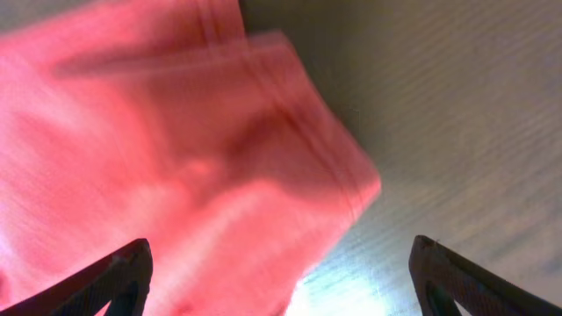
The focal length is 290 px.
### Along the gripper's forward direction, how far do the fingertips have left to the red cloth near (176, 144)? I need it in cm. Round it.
6 centimeters

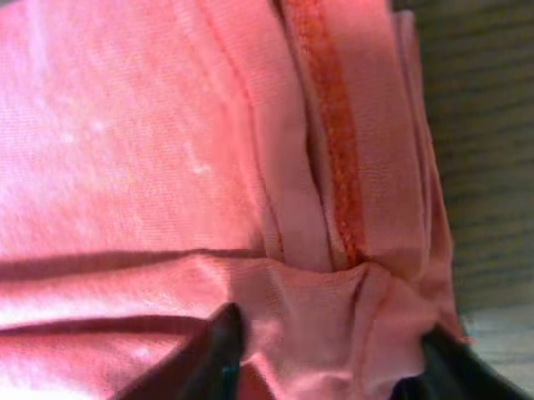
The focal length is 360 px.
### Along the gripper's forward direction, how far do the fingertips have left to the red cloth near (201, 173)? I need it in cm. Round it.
1 centimeter

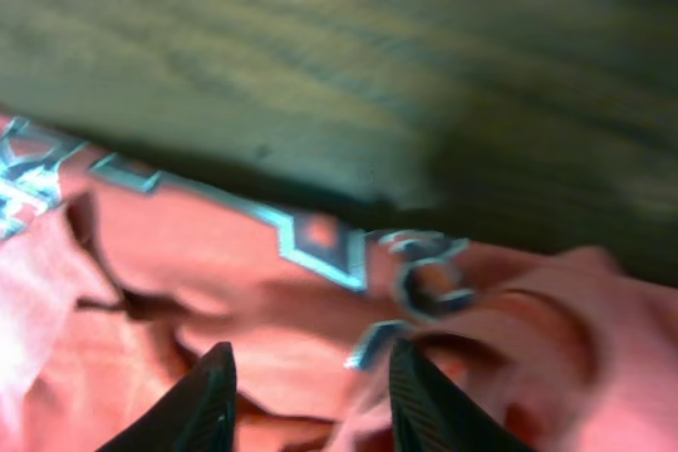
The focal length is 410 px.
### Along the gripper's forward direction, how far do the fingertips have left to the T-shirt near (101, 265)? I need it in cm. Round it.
5 centimeters

